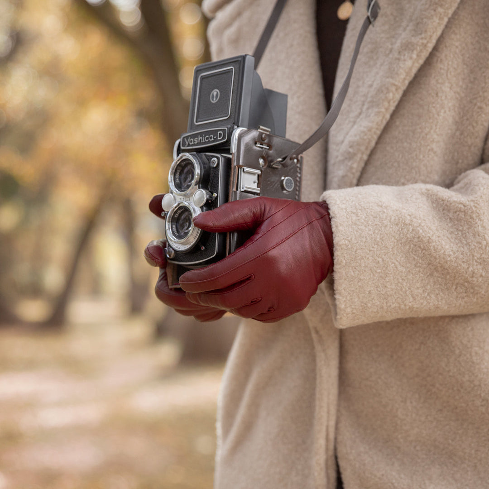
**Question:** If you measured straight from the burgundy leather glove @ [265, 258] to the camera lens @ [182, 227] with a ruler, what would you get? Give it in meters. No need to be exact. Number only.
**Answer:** 0.10

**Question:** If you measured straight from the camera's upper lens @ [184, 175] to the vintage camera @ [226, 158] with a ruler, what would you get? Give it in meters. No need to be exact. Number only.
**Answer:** 0.05

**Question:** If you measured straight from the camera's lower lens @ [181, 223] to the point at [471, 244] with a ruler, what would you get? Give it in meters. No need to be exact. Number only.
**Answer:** 0.24

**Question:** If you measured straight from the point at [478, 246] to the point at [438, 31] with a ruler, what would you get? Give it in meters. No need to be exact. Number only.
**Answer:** 0.19

